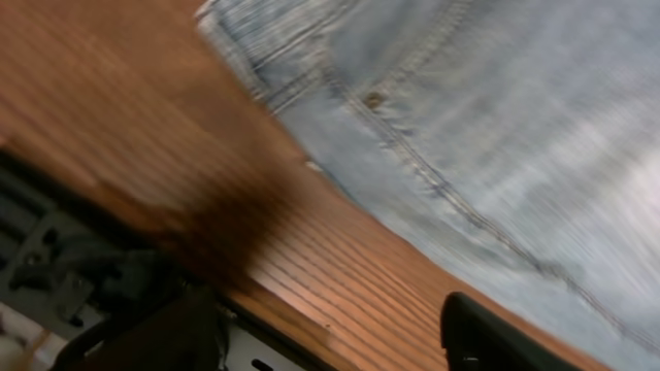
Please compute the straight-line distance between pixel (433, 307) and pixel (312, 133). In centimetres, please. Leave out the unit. 15.2
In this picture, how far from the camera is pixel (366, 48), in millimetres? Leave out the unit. 201
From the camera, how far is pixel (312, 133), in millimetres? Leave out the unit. 210
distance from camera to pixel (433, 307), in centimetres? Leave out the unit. 24.3
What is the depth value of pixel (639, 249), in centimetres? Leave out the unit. 24.5
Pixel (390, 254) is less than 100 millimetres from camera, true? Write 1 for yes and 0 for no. 0
